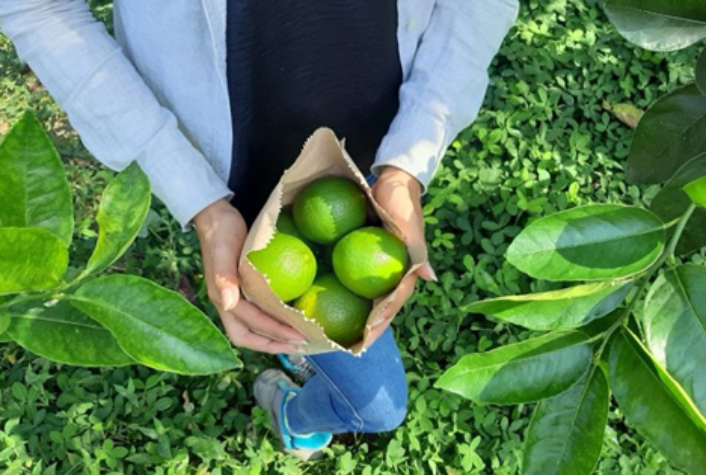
**Question:** How long is the citrus tree leaf at (156, 324) physically? Give it in centimeters. Leave out the unit.
**Answer:** 11

**Question:** How wide is the citrus tree leaf at (156, 324) from the gripper's point of view? Give it in centimeters. Leave out the unit.
**Answer:** 5

**Question:** Please report the distance between the lens and the green citrus fruit at (335, 309). Give it in centimeters. Leave out the unit.
**Answer:** 97

